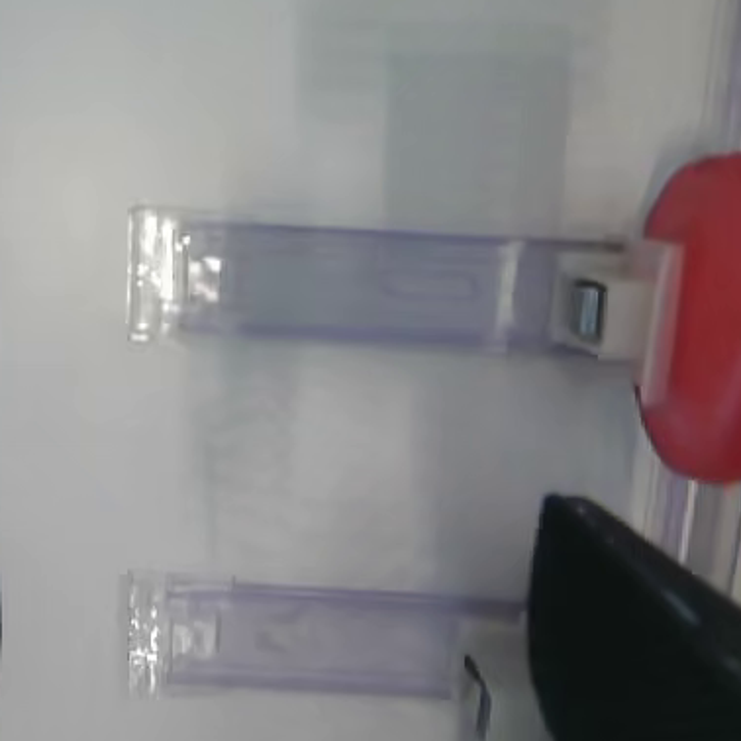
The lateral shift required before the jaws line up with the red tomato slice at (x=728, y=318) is 11.1 centimeters right.
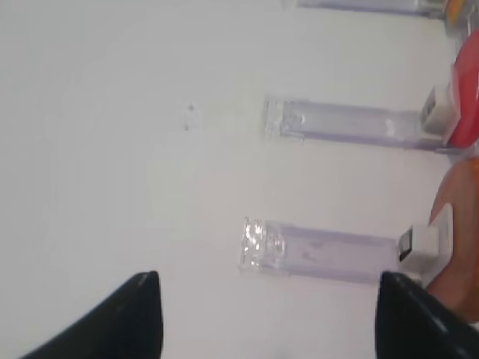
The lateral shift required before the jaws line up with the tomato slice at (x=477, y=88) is 14.1 centimeters right.
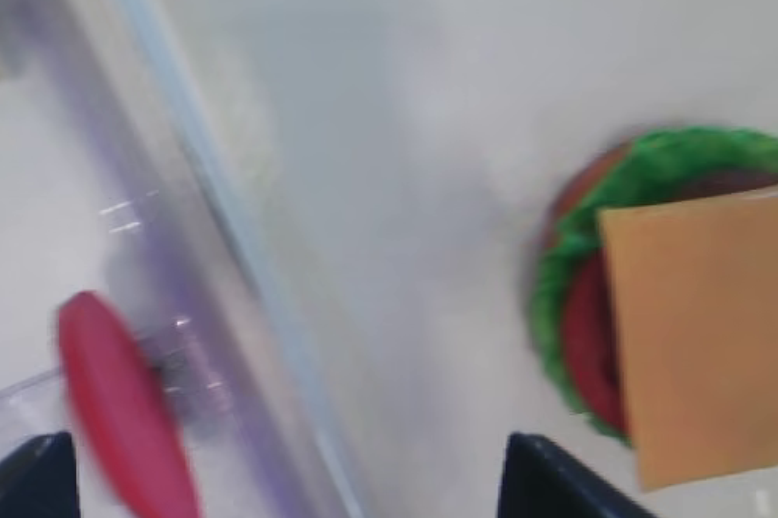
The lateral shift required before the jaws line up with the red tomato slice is 4.4 centimeters left.
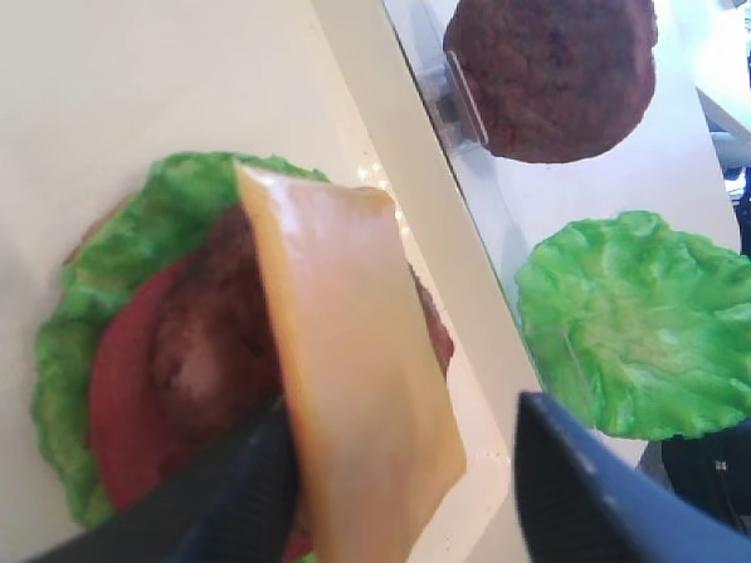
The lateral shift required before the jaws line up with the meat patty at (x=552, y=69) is 6.0 centimeters right.
